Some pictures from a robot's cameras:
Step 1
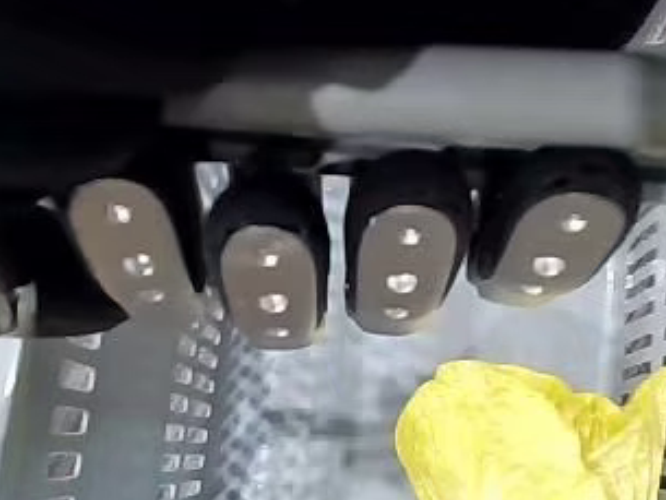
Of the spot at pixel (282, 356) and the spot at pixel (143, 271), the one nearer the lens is the spot at pixel (143, 271).
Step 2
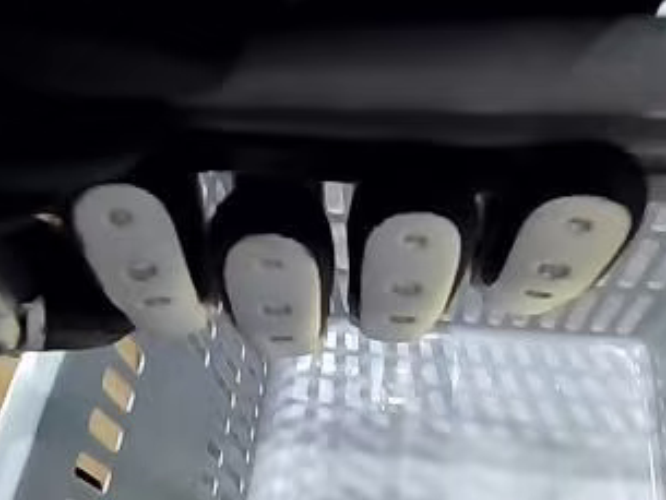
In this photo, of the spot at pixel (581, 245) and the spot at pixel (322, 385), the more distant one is the spot at pixel (322, 385).
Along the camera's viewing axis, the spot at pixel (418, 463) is 33 centimetres out.
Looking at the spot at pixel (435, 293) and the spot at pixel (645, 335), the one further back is the spot at pixel (645, 335).
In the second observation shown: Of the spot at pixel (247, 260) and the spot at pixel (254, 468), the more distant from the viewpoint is the spot at pixel (254, 468).
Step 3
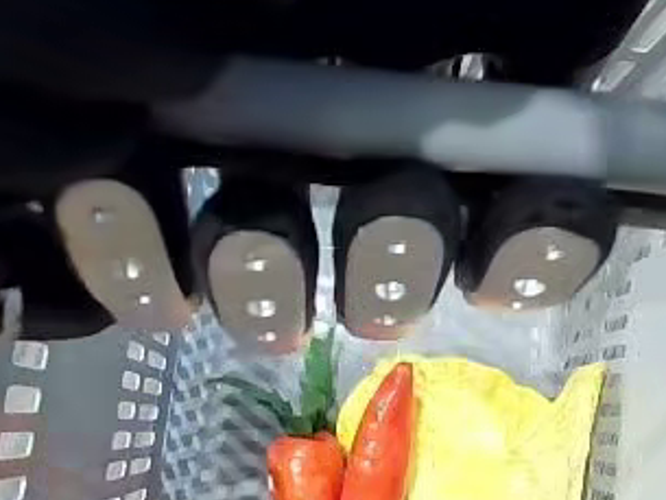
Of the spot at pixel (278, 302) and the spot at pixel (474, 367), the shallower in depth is the spot at pixel (278, 302).
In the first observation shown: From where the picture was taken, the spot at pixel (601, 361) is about 32 centimetres away.
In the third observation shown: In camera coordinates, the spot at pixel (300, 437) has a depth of 32 centimetres.
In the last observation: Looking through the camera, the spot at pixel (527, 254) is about 8 centimetres away.
